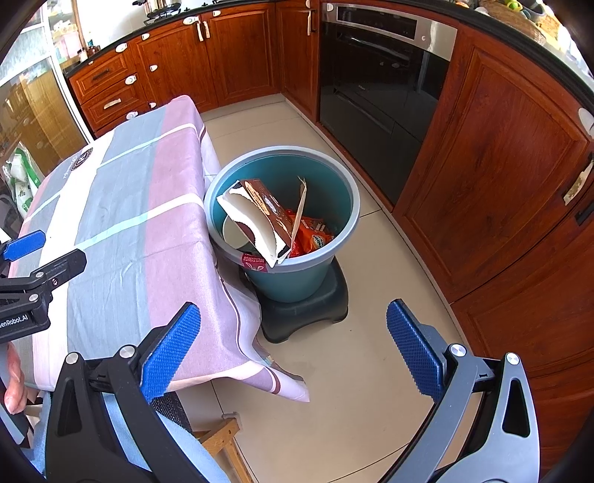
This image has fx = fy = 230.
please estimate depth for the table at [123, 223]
The camera is 0.242 m from the table at [123, 223].
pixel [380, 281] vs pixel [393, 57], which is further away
The more distant is pixel [380, 281].
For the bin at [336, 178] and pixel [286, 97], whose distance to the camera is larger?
Pixel [286, 97].
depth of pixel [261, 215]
Somewhere near 0.252 m.
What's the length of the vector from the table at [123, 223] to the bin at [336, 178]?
They're about 0.333 m apart.
